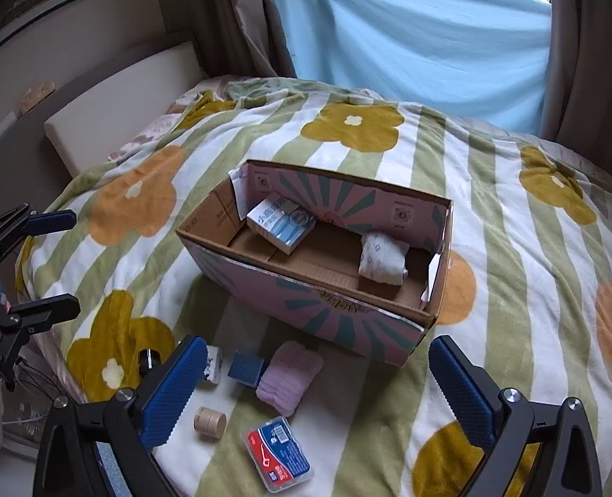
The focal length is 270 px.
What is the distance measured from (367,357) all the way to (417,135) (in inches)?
20.68

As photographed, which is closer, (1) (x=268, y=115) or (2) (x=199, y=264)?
(2) (x=199, y=264)

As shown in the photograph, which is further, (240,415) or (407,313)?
(240,415)

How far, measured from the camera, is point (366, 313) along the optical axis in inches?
8.89

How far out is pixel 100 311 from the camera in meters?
0.366

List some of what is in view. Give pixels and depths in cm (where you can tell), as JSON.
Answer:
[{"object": "beige jar", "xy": [209, 422], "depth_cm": 23.0}, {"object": "rolled white cloth", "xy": [383, 259], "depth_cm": 31.4}, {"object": "pink cloth", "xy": [289, 376], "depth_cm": 25.9}, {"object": "blue block", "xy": [246, 368], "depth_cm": 27.2}, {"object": "cream headboard cushion", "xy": [114, 103]}]

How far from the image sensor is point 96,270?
41.0cm

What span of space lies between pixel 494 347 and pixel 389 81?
1034 mm

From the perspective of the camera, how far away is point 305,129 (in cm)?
62.7

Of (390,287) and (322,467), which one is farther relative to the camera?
(390,287)

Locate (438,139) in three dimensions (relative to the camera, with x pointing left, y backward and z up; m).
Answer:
(-0.325, -0.559, 0.277)

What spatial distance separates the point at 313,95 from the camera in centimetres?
74.5

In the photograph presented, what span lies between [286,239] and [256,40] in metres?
0.906

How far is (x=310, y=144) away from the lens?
56.0 cm

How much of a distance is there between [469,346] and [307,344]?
19.9 cm

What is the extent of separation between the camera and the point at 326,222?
0.408 meters

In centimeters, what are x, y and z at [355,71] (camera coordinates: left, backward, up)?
(-19.6, -91.0, 74.2)

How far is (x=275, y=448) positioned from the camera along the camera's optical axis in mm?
211
